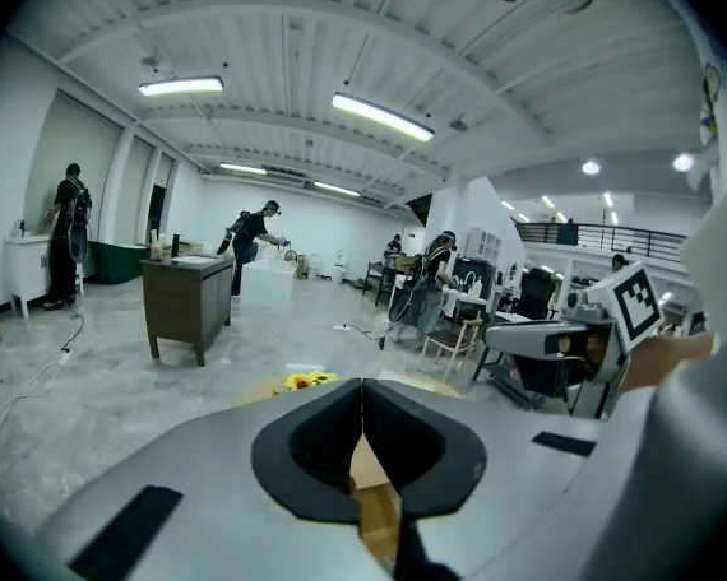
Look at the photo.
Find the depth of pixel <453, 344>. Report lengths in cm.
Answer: Somewhere near 165.0 cm.
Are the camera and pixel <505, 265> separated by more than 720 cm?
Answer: Nope
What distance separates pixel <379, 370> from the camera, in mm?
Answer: About 1762 mm from the camera.
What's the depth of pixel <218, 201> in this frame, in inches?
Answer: I'd say 168.8 in.
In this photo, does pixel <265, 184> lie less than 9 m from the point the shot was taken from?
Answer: Yep
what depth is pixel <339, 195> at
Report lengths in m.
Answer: It's roughly 5.102 m from the lens.
